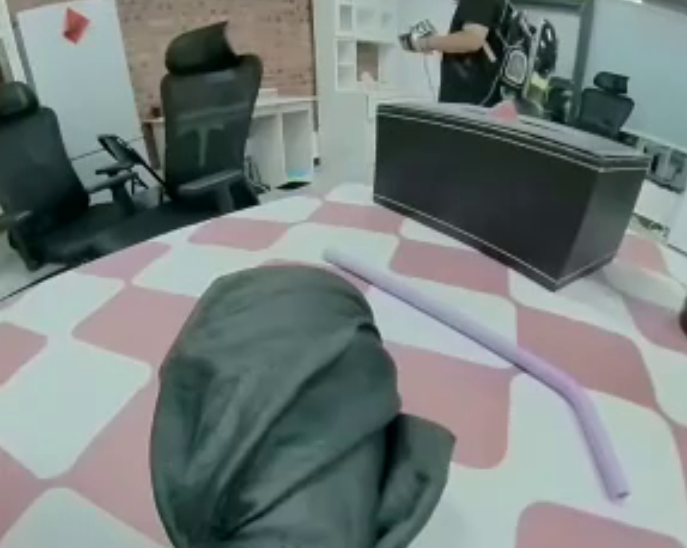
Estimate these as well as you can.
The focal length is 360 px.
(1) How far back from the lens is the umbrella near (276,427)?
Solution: 8.4cm
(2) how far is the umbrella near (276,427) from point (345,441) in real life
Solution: 1.9cm
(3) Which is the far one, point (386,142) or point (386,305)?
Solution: point (386,142)
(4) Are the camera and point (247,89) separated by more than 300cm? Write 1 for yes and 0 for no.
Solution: 0
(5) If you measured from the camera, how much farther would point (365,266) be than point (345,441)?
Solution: 17.0cm
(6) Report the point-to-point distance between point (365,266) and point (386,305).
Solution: 4.1cm
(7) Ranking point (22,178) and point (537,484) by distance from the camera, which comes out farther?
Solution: point (22,178)
